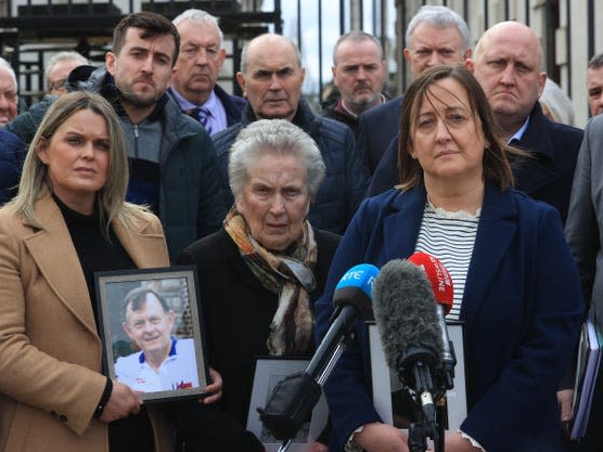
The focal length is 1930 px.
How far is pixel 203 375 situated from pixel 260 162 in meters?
1.00

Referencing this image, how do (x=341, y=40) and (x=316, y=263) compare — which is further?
(x=341, y=40)

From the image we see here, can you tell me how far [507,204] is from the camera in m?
6.08

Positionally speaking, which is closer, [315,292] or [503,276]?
[503,276]

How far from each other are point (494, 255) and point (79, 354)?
1457 millimetres

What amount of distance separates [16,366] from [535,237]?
1696 mm

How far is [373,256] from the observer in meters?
6.21

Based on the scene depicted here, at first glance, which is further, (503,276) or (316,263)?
(316,263)

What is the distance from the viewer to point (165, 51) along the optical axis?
30.0ft

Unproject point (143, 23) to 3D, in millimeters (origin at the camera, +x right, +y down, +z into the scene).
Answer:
(-745, -957, 9087)

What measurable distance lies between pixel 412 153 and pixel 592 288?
3.71 feet

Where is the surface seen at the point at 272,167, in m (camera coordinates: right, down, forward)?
(-0.11, -0.22, 7.15)

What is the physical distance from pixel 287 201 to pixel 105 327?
3.45 ft

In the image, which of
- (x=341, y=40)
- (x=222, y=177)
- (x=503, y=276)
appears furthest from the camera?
(x=341, y=40)

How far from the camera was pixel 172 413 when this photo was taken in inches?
266

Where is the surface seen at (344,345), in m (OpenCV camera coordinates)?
(0.10, 0.28, 4.49)

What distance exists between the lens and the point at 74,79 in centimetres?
902

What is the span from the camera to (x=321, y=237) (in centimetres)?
736

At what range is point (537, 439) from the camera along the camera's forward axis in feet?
19.2

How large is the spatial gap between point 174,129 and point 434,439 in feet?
15.7

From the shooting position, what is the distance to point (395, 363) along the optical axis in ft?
14.1

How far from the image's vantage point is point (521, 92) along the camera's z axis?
8156 mm

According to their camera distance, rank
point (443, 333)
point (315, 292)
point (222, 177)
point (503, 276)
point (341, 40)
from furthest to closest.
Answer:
point (341, 40) → point (222, 177) → point (315, 292) → point (503, 276) → point (443, 333)
